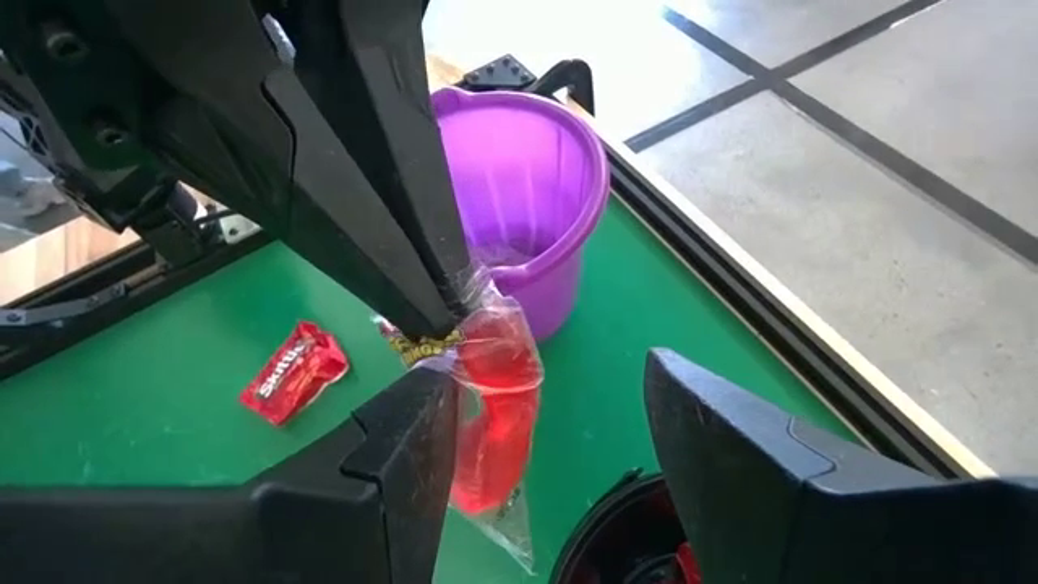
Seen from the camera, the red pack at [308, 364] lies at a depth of 409 millimeters.
